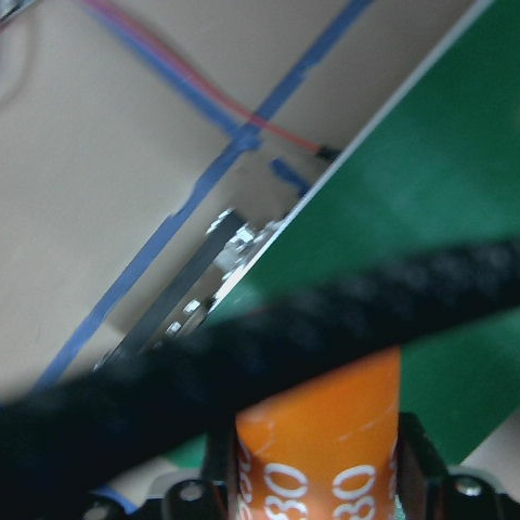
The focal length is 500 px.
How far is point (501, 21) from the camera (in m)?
0.221
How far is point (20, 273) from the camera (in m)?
0.321
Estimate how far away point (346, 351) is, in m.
0.130
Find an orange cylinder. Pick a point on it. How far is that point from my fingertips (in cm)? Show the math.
Where the fingertips would meet: at (312, 442), depth ≈ 16.0 cm
Orange cylinder: at (317, 444), depth ≈ 12.3 cm
Forward = object depth - fingertip depth = 12.3 - 16.0 = -3.7 cm
Right of the fingertips ≈ -0.2 cm
Down from the fingertips ≈ -1.3 cm
Total distance = √(forward² + right² + down²) = √((-3.7)² + (-0.2)² + (-1.3)²) = 3.9 cm
